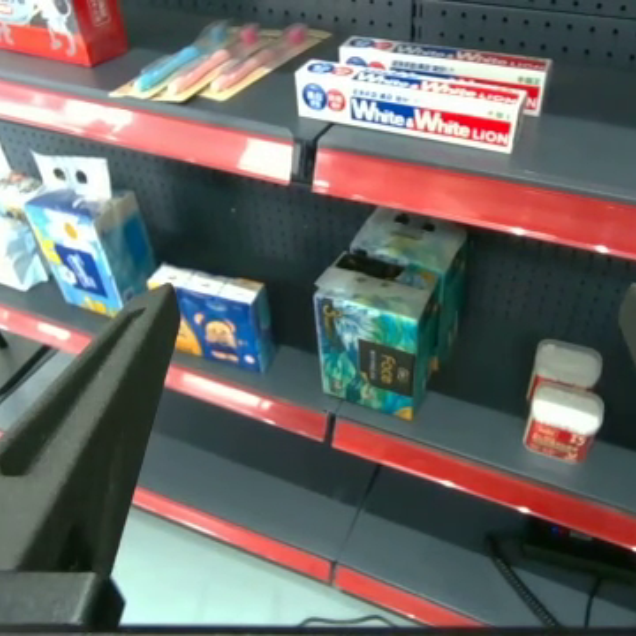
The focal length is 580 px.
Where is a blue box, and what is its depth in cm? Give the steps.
Pixel: (90, 235)
Opposite edges: (51, 263), (145, 233)
Span in the image = √((145 - 51)² + (263 - 233)²) = 99 px
Real span ≈ 14.0 cm
Distance from the camera = focal length × real span / span in the image = 580 × 14.0 / 99 = 82.0 cm
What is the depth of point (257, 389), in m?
0.79
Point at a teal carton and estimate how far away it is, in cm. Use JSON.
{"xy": [373, 297], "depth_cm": 66.1}
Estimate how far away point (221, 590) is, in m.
1.00
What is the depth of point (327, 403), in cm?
77.8
